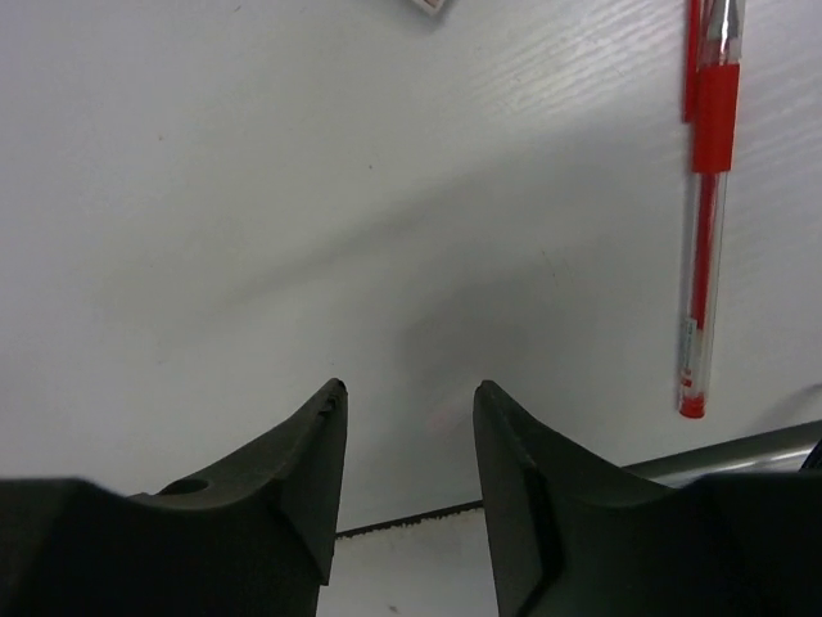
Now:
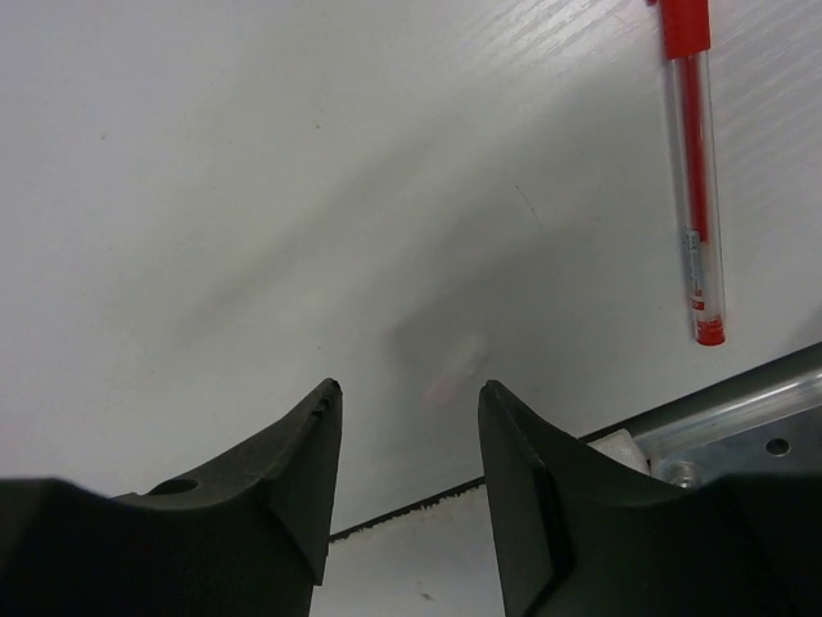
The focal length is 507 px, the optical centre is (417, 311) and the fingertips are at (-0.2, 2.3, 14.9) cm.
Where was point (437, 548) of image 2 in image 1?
[412, 565]
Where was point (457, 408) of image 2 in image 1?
[454, 438]
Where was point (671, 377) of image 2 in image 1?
[650, 440]
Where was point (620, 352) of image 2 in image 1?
[610, 411]
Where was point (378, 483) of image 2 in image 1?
[366, 494]
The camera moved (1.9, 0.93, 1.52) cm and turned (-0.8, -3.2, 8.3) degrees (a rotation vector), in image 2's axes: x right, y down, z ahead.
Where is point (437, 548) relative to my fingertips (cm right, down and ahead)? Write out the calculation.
Same point in image 1: (412, 565)
Lens distortion: small
Without the rotation = (412, 565) rotated by (0.8, 3.2, -8.3) degrees = (476, 553)
Shift in x = 476 − 437 = 39 px
Pixels from centre = 476 − 417 = 59 px
Depth = (focal length × move right − pixels from centre × move ahead) ÷ shift = (507 × 1.9 − 59 × 1.52) ÷ 39 = (963.3 − 89.68) ÷ 39 = 873.62 ÷ 39 = 22.4 cm
Right of the camera = (x − centre x) × depth ÷ focal length = (437 − 417) × 22.4 ÷ 507 = 0.9 cm
Down from the camera = (y − centre y) × depth ÷ focal length = (548 − 311) × 22.4 ÷ 507 = 10.5 cm
Offset = (right, down, depth) − fingertips = (0.9, 10.5, 22.4) − (-0.2, 2.3, 14.9) = (1.1, 8.2, 7.5) cm
Would closing now pinch that exact spot? no
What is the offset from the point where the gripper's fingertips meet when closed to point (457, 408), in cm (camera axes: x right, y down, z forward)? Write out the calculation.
Same point in image 1: (454, 438)
Lens distortion: small
Without the rotation = (454, 438) rotated by (0.8, 3.2, -8.3) degrees = (500, 423)
Shift in x = 500 − 457 = 43 px
Pixels from centre = 500 − 417 = 83 px
Depth = (focal length × move right − pixels from centre × move ahead) ÷ shift = (507 × 1.9 − 83 × 1.52) ÷ 43 = (963.3 − 126.16) ÷ 43 = 837.14 ÷ 43 = 19.5 cm
Right of the camera = (x − centre x) × depth ÷ focal length = (457 − 417) × 19.5 ÷ 507 = 1.5 cm
Down from the camera = (y − centre y) × depth ÷ focal length = (408 − 311) × 19.5 ÷ 507 = 3.7 cm
Offset = (right, down, depth) − fingertips = (1.5, 3.7, 19.5) − (-0.2, 2.3, 14.9) = (1.7, 1.4, 4.6) cm
Would closing now pinch that exact spot? no
